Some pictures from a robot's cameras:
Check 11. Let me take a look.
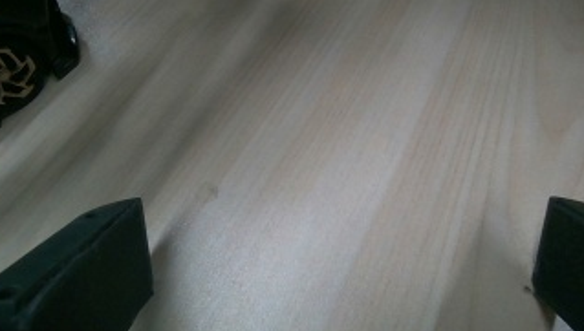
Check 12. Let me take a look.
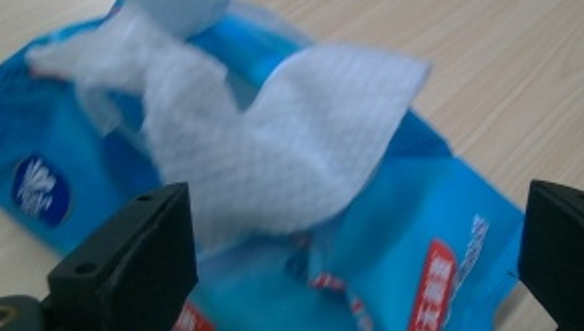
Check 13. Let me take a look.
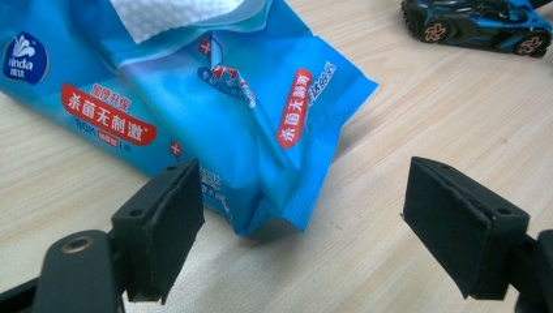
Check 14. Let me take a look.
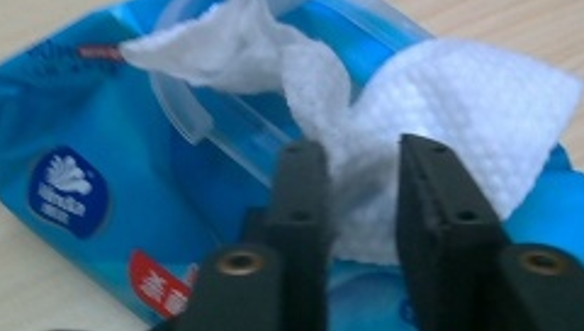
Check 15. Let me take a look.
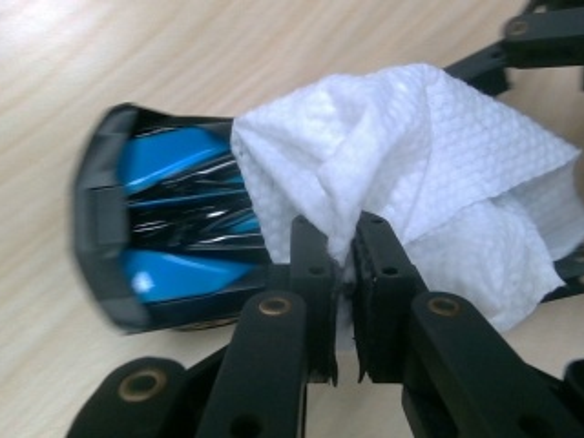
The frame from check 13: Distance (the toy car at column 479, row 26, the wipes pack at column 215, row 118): 258mm
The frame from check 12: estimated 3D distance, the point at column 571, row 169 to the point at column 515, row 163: 30mm
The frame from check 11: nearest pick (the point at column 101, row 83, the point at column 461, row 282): The point at column 461, row 282
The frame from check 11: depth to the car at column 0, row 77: 116mm
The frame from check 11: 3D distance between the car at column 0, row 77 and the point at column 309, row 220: 97mm
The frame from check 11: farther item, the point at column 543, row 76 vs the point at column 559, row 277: The point at column 543, row 76
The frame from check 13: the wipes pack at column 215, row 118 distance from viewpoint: 121mm
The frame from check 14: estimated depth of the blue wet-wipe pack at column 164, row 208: 155mm
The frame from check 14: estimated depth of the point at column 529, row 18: 260mm
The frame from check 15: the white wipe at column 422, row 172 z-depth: 99mm
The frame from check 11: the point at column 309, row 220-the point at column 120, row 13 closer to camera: The point at column 309, row 220
